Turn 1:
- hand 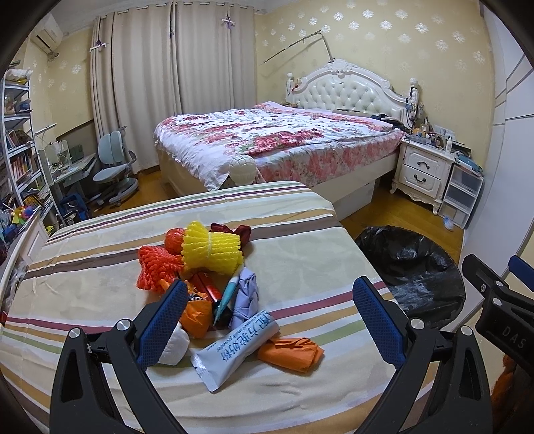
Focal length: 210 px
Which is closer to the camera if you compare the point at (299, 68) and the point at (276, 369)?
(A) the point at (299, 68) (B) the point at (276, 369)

(B) the point at (276, 369)

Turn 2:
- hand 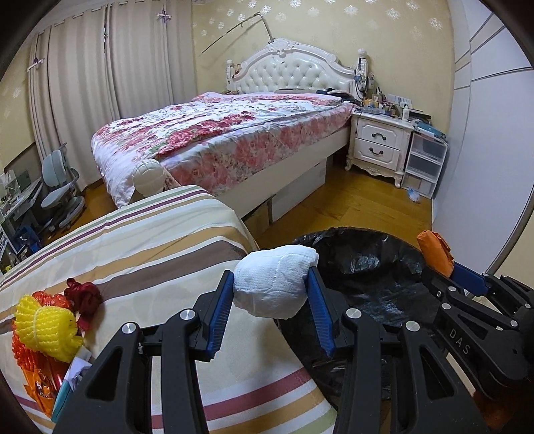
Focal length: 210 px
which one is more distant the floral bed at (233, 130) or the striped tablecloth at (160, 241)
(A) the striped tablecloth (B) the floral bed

(B) the floral bed

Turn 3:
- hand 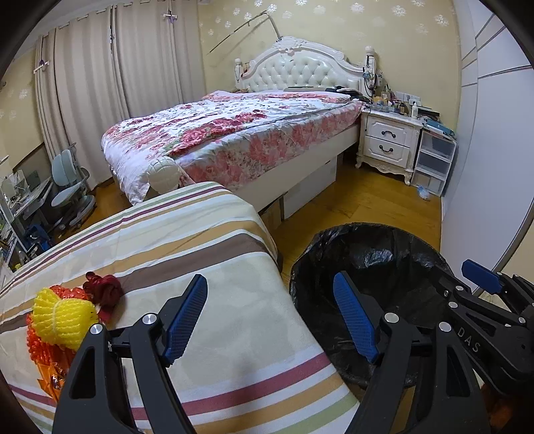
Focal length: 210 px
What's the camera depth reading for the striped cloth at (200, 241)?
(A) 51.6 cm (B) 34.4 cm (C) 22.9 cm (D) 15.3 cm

(C) 22.9 cm

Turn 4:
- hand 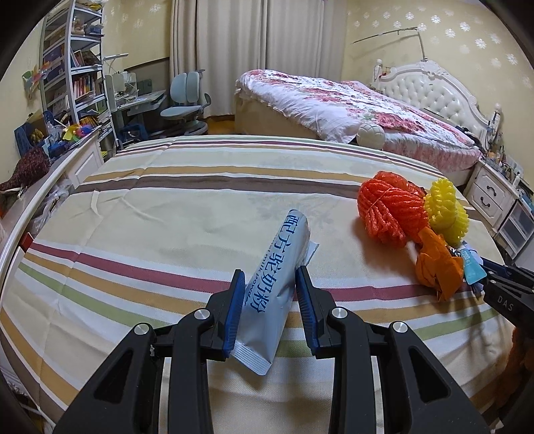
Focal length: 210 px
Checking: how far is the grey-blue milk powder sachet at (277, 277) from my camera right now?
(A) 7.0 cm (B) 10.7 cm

(B) 10.7 cm

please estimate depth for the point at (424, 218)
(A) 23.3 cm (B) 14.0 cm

(B) 14.0 cm

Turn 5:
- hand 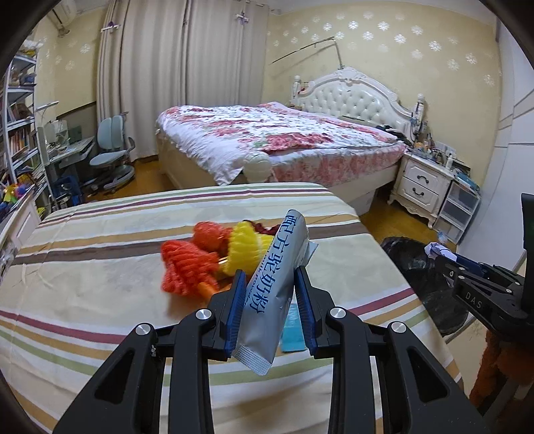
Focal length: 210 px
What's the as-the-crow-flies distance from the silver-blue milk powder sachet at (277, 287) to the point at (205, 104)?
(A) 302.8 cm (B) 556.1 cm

(A) 302.8 cm

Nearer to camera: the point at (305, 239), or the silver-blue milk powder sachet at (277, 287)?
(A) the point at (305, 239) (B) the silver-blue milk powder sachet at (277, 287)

(B) the silver-blue milk powder sachet at (277, 287)

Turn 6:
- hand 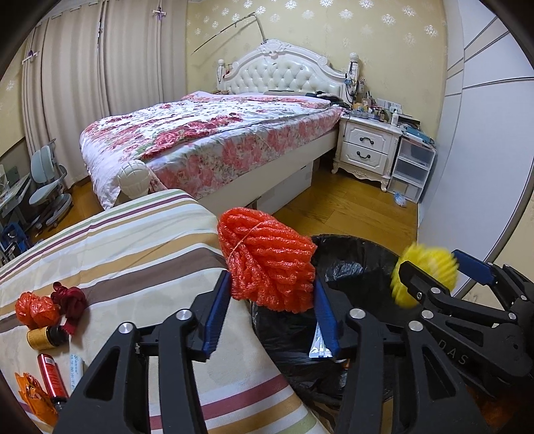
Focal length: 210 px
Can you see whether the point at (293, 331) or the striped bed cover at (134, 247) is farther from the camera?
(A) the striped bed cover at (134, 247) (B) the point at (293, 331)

(B) the point at (293, 331)

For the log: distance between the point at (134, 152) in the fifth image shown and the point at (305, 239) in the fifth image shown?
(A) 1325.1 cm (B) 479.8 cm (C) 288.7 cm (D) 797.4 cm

(C) 288.7 cm

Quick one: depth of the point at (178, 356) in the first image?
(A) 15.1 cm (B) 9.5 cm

(A) 15.1 cm

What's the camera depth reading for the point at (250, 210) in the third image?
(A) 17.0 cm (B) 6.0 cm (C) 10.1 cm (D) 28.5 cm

(D) 28.5 cm

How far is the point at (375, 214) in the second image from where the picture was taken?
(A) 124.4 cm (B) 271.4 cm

(A) 124.4 cm

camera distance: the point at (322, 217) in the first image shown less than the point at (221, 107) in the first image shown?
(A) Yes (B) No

(A) Yes

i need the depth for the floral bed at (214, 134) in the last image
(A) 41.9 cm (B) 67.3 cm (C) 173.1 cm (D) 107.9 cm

(B) 67.3 cm

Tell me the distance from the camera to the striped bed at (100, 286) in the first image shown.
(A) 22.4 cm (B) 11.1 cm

(A) 22.4 cm

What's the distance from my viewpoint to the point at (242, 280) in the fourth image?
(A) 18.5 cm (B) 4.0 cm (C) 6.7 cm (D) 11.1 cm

(D) 11.1 cm

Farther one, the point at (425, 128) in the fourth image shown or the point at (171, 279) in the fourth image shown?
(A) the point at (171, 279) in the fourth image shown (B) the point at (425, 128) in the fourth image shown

(B) the point at (425, 128) in the fourth image shown

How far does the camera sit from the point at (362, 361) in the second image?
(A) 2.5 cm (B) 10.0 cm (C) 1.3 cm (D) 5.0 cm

(D) 5.0 cm

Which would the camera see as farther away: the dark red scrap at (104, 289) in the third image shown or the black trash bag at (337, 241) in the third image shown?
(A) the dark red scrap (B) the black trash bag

(B) the black trash bag

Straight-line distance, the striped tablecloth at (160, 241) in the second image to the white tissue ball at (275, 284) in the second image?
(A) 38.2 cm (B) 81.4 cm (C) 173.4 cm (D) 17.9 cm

(D) 17.9 cm

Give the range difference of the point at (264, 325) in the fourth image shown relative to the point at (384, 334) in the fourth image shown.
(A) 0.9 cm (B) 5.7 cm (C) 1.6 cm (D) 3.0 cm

(D) 3.0 cm

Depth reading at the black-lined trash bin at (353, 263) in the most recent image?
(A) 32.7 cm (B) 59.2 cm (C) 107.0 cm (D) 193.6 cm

(A) 32.7 cm

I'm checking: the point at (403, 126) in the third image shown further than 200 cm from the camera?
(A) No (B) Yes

(A) No

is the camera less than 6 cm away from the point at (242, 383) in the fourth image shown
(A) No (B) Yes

(A) No

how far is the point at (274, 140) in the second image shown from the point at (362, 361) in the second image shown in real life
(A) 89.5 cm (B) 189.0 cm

(A) 89.5 cm

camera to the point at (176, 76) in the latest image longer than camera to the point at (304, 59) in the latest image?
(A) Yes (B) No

(A) Yes

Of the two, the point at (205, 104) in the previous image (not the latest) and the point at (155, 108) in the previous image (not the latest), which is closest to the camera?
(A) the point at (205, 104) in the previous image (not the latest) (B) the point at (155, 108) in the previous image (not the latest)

(B) the point at (155, 108) in the previous image (not the latest)

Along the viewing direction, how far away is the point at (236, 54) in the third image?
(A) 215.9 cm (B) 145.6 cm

(A) 215.9 cm

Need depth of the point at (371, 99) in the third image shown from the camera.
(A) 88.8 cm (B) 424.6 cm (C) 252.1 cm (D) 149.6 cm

(D) 149.6 cm

